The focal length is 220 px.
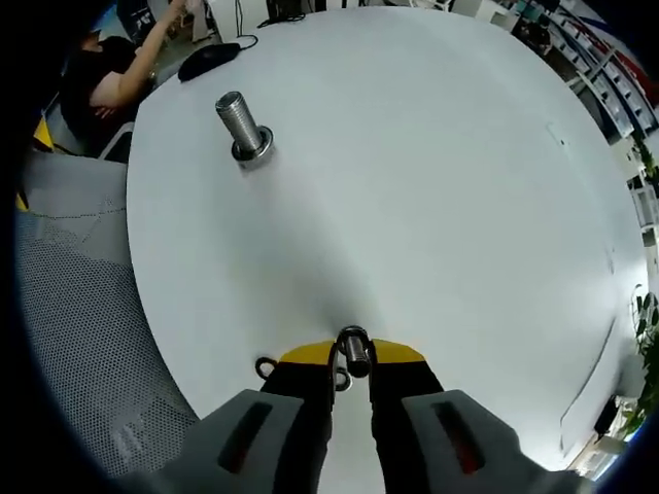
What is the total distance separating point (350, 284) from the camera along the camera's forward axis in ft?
0.49

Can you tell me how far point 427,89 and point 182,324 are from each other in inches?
13.99

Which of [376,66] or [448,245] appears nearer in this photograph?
[448,245]

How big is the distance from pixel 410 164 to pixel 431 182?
0.03 m

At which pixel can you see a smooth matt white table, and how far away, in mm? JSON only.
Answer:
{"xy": [432, 186], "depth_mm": 167}

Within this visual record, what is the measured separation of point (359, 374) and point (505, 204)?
0.20 meters

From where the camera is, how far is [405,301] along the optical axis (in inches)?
5.88

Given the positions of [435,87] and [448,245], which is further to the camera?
[435,87]

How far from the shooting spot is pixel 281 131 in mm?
174

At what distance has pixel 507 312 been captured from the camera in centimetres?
14.8

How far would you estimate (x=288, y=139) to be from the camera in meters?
0.17

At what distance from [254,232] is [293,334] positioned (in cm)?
8.2

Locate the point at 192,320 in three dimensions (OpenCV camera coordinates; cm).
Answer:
(-12.2, 6.2, 14.1)

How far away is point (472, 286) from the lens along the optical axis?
152 mm

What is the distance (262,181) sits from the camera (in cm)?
16.4

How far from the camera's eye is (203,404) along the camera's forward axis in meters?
0.12

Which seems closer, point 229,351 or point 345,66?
point 229,351

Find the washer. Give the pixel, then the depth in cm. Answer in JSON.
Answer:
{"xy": [266, 366], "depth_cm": 13.7}

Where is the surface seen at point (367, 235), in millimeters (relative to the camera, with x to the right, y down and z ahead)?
(20, -8, 158)
